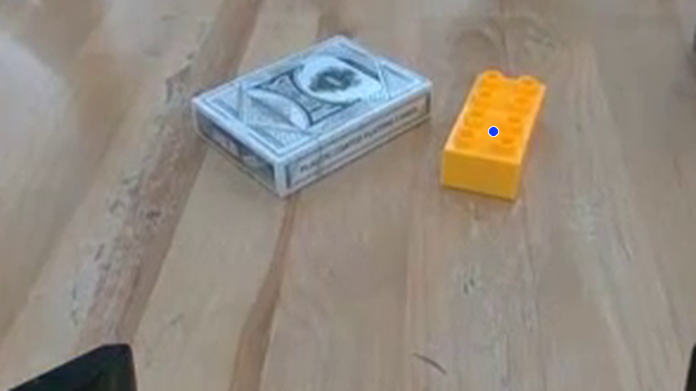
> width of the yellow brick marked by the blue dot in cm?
3.1 cm
